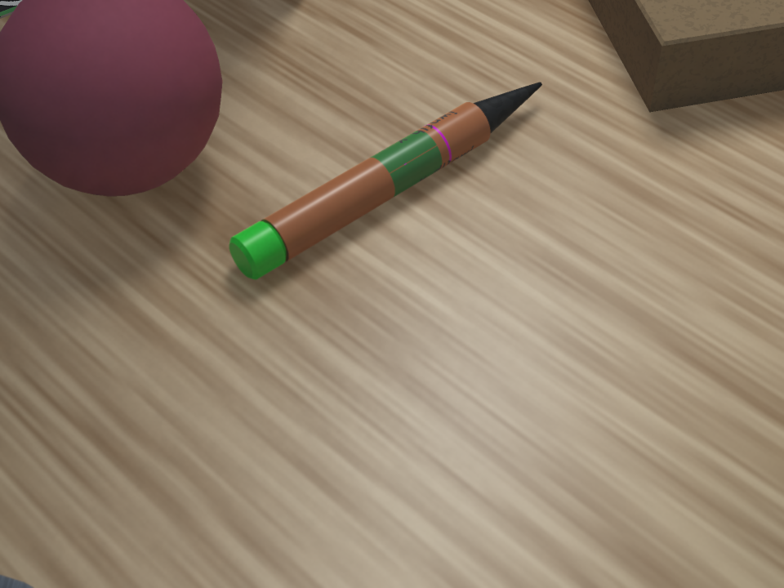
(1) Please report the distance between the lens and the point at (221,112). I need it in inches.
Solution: 13 inches.
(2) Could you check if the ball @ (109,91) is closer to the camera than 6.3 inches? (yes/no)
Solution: No.
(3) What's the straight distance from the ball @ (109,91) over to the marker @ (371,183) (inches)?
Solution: 3 inches.
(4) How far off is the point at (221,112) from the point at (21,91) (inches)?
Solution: 3 inches.
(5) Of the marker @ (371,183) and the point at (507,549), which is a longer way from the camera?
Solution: The marker @ (371,183).
